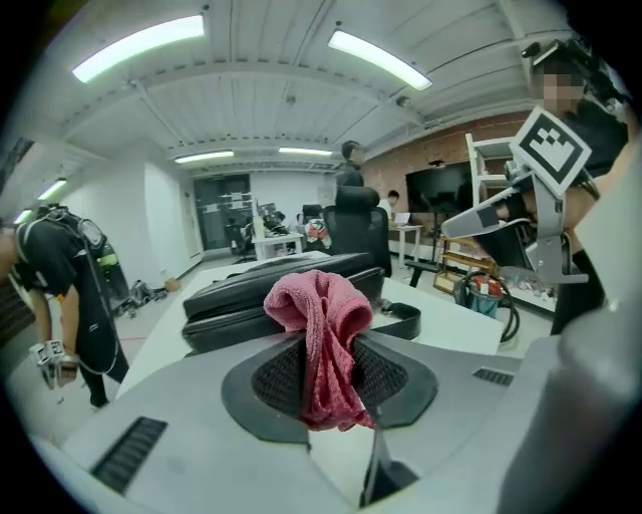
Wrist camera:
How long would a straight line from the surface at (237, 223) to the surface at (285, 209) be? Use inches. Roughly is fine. 72 inches.
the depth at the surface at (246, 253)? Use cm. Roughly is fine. 328 centimetres.
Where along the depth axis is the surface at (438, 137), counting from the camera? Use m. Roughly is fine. 1.88 metres.
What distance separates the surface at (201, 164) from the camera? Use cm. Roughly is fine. 281 centimetres.
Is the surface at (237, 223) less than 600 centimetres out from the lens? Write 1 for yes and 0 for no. 1
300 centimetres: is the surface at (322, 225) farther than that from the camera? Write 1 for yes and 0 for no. 0
